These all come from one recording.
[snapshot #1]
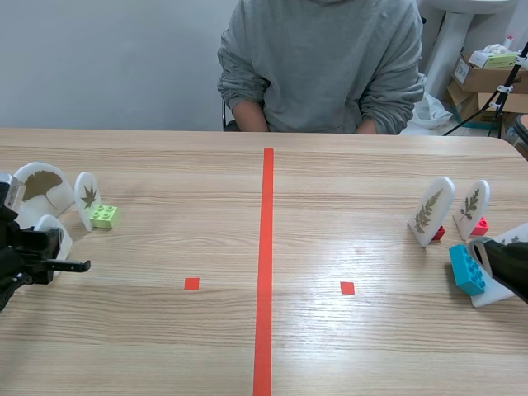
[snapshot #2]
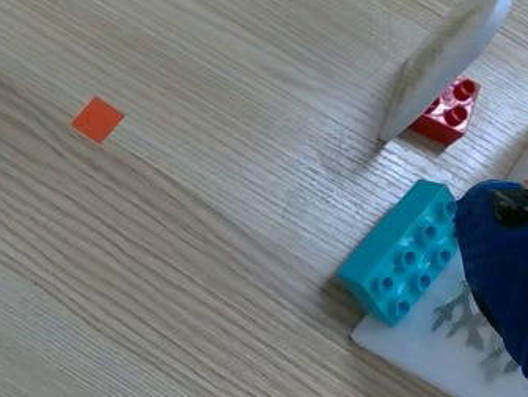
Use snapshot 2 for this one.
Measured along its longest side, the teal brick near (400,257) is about 6.8 cm.
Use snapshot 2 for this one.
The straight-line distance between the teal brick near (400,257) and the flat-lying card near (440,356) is 4.7 cm.
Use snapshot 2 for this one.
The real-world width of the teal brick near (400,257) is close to 3.7 cm.
